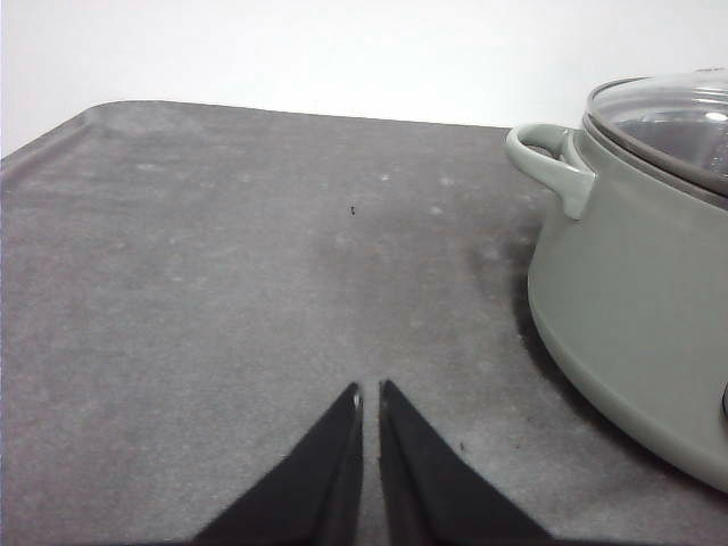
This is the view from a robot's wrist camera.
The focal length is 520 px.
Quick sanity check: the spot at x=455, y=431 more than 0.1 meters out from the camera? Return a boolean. True
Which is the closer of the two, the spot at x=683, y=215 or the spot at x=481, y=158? The spot at x=683, y=215.
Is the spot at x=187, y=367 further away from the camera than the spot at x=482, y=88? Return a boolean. False
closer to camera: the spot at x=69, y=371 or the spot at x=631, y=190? The spot at x=631, y=190.
